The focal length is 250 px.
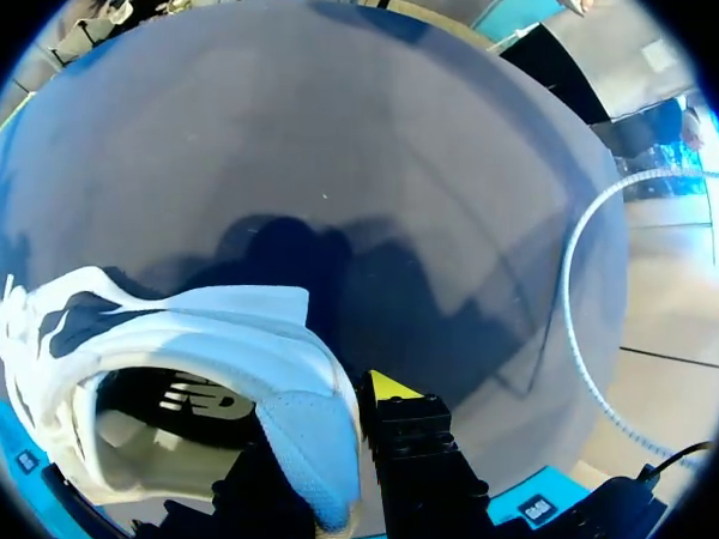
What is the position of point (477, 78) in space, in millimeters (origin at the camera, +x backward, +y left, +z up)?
(-210, -140, 224)

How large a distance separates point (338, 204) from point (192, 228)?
0.344ft

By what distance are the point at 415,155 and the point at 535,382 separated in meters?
0.275

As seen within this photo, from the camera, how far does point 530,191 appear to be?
218mm

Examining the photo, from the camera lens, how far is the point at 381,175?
0.585 ft

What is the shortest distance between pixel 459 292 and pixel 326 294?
0.345 ft

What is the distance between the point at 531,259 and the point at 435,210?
0.406 feet

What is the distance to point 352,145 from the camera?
6.84 inches

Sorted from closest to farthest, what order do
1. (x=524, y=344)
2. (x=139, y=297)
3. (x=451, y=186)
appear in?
(x=139, y=297) < (x=451, y=186) < (x=524, y=344)

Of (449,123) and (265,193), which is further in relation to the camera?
(449,123)

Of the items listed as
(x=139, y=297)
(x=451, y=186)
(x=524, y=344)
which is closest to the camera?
(x=139, y=297)

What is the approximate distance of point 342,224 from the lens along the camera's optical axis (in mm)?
171

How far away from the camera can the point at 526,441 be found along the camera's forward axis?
224 millimetres

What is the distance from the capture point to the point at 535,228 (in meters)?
0.218

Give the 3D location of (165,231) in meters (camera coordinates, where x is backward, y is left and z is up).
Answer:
(-0.141, 0.138, 0.028)

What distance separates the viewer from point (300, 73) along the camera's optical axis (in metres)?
0.165

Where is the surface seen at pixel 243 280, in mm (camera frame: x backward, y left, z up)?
(-155, 76, -7)

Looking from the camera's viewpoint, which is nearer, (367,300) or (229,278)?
(229,278)

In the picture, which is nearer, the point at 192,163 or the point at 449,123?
the point at 192,163

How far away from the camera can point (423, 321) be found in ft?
0.604

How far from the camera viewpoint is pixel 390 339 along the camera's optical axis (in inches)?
7.00

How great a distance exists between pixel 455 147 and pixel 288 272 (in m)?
0.176
